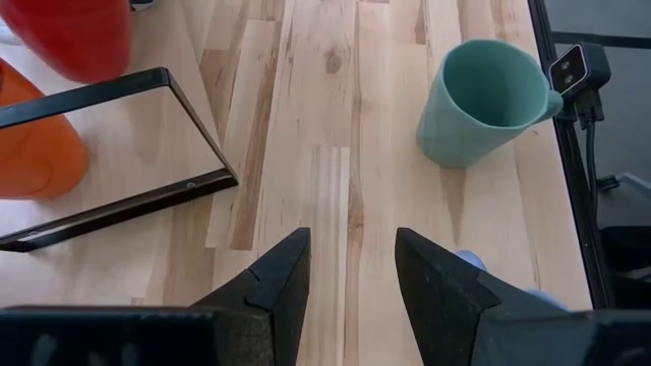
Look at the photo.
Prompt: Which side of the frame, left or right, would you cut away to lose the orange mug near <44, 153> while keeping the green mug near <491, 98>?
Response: left

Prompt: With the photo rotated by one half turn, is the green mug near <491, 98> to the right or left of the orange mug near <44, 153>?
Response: left

